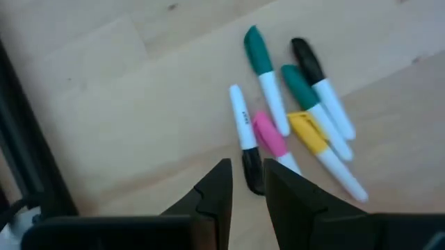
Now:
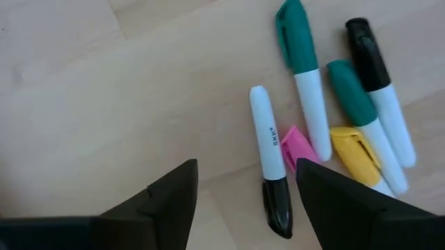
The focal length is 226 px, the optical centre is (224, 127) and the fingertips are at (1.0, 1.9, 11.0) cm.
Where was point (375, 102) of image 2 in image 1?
[316, 91]
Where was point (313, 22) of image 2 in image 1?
[269, 42]
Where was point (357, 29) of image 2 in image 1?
[298, 45]
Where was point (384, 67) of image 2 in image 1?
[319, 67]
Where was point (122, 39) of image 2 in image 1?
[148, 60]
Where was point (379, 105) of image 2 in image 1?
[319, 93]
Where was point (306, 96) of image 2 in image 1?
[267, 89]
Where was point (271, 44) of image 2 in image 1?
[243, 58]
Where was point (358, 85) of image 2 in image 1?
[303, 81]
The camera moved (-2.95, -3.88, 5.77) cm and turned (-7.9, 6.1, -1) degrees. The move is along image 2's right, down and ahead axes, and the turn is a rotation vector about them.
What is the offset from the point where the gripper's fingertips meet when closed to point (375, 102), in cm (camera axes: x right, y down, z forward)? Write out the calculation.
In image 1: (316, 91)
Lens distortion: small
Corrected for the turn = (316, 91) rotated by (7.9, -6.1, 1) degrees = (292, 62)
Shift in x = 292 - 375 = -83 px
Pixels from centre = 292 - 224 = 68 px
Depth = (focal length * move right - pixels from centre * move ahead) / shift = (226 * (-2.95) - 68 * 5.77) / (-83) = (-666.7 - 392.36) / (-83) = -1059.06 / (-83) = 12.8 cm
Right of the camera = (x - centre x) * depth / focal length = (375 - 224) * 12.8 / 226 = 8.6 cm
Down from the camera = (y - centre y) * depth / focal length = (102 - 127) * 12.8 / 226 = -1.4 cm
Offset = (right, down, depth) - fingertips = (8.6, -1.4, 12.8) - (1.0, 1.9, 11.0) = (7.6, -3.3, 1.8) cm
Would the fingertips close on that exact spot? no
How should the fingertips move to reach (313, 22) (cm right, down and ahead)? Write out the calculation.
In image 1: (269, 42)
Lens distortion: small
Corrected for the turn = (269, 42) rotated by (7.9, -6.1, 1) degrees = (248, 7)
Shift in x = 248 - 313 = -65 px
Pixels from centre = 248 - 224 = 24 px
Depth = (focal length * move right - pixels from centre * move ahead) / shift = (226 * (-2.95) - 24 * 5.77) / (-65) = (-666.7 - 138.48) / (-65) = -805.18 / (-65) = 12.4 cm
Right of the camera = (x - centre x) * depth / focal length = (313 - 224) * 12.4 / 226 = 4.9 cm
Down from the camera = (y - centre y) * depth / focal length = (22 - 127) * 12.4 / 226 = -5.8 cm
Offset = (right, down, depth) - fingertips = (4.9, -5.8, 12.4) - (1.0, 1.9, 11.0) = (3.9, -7.7, 1.4) cm
Would the fingertips close on that exact spot? no
